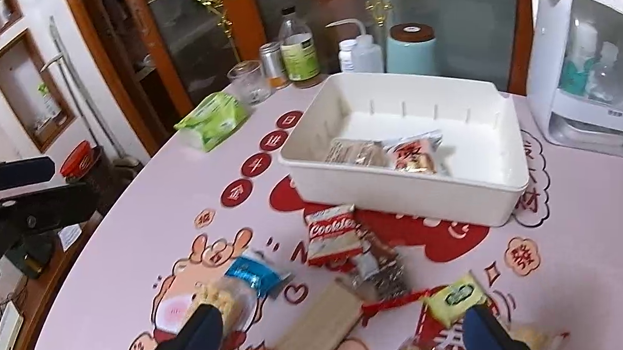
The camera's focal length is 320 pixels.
Query: In this photo, which way must the white bin at x=373, y=107 travel vertically to reach the red-and-white packet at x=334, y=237: up or down?
Result: Down
Query: Based on the image, is the red-and-white packet more than 3 cm across? Answer yes or no.
Result: Yes
